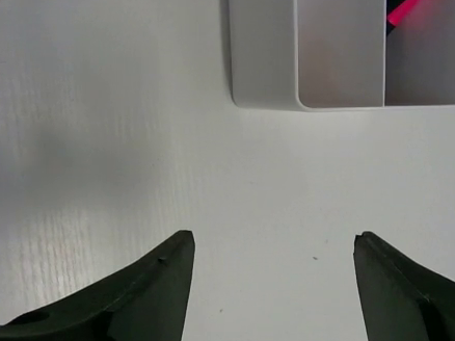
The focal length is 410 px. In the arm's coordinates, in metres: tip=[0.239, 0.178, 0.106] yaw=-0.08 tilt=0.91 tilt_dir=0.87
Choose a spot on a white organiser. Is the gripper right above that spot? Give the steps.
White organiser: at (313, 49)
Spot straight below the gripper: (148, 187)
Error right in the image ≈ 0.106 m
Error up in the image ≈ 0.087 m
Image right, in the arm's axes = (cos(yaw), sin(yaw)) = (cos(-0.08), sin(-0.08)) = (0.997, -0.080)
Image up, in the arm's axes = (-sin(yaw), cos(yaw)) = (0.080, 0.997)
Move = error right * image right + error up * image up = 0.106 * (0.997, -0.080) + 0.087 * (0.080, 0.997) = (0.113, 0.078) m
Goal = tip + move = (0.239, 0.178) + (0.113, 0.078) = (0.352, 0.256) m
Distance to move = sqrt(0.113^2 + 0.078^2) = 0.137 m
Lined up (within 0.02 m)? 0.137 >= 0.02, so no
